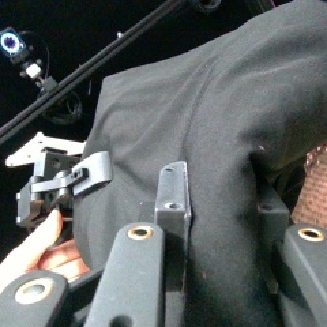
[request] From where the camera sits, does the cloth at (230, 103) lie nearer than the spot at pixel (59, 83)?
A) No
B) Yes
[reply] B) Yes
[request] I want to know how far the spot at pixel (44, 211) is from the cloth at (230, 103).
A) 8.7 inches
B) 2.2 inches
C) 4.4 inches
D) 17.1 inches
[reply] A) 8.7 inches
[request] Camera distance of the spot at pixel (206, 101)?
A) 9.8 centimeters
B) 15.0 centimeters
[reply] A) 9.8 centimeters
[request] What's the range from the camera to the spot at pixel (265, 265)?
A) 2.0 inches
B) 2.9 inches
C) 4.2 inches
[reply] B) 2.9 inches
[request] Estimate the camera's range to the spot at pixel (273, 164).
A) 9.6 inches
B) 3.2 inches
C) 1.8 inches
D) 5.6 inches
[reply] B) 3.2 inches
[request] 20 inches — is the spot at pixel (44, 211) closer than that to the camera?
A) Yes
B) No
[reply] A) Yes
